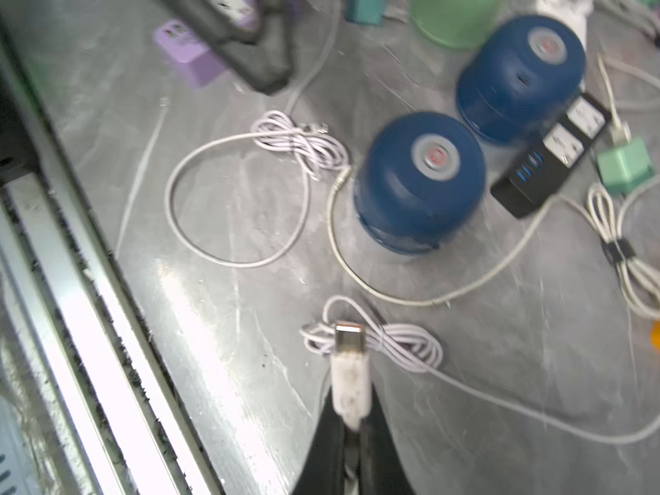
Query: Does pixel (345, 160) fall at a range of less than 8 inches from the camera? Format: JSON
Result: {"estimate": false}
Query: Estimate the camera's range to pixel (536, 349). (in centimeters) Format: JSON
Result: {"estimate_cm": 25.6}
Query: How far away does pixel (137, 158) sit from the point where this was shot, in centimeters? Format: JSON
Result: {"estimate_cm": 27.9}
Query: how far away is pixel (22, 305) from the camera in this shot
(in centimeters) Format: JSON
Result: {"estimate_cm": 24.1}
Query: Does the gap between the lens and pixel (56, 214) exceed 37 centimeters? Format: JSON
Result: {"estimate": false}
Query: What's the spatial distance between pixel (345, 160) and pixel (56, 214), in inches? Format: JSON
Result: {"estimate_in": 10.6}
